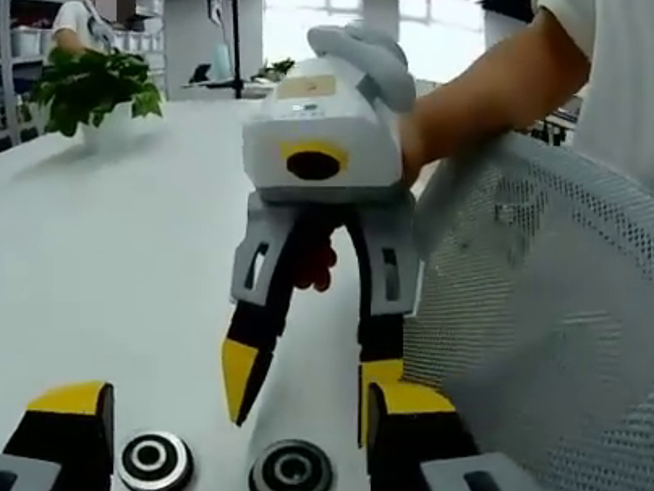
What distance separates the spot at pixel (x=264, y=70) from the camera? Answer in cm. 430.9 cm
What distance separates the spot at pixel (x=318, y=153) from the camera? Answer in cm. 13.8 cm
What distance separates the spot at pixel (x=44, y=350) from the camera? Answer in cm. 20.0 cm
